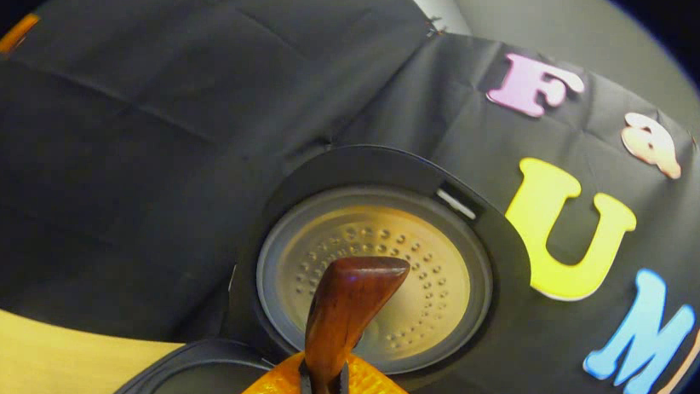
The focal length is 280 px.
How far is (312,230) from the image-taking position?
205 millimetres

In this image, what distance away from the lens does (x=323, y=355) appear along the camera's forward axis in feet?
0.311

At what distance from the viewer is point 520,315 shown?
0.460 metres

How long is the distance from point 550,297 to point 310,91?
937mm

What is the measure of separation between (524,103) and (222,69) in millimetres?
897

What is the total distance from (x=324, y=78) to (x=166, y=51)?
1.728 ft

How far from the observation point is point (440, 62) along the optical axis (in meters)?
0.894

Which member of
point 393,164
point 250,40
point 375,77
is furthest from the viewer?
point 375,77

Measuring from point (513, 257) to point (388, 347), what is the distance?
0.138 m

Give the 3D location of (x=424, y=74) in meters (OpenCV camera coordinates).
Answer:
(0.278, -0.516, 0.888)

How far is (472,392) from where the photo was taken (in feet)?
1.362

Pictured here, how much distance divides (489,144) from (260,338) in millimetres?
734

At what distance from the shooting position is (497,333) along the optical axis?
0.583ft

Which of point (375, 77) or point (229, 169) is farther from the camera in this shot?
point (375, 77)

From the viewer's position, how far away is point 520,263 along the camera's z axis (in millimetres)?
173

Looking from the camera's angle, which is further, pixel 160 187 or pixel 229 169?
pixel 229 169

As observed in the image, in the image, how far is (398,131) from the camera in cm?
81.1

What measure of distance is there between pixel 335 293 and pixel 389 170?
0.111 meters

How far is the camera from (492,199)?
61.1cm

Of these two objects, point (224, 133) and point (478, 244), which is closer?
point (478, 244)

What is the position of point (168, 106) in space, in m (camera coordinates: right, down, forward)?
(-0.481, -0.307, 0.592)

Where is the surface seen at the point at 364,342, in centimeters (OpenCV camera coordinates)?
(1.6, 14.3, 20.9)

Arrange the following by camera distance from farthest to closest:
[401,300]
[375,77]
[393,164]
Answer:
1. [375,77]
2. [401,300]
3. [393,164]
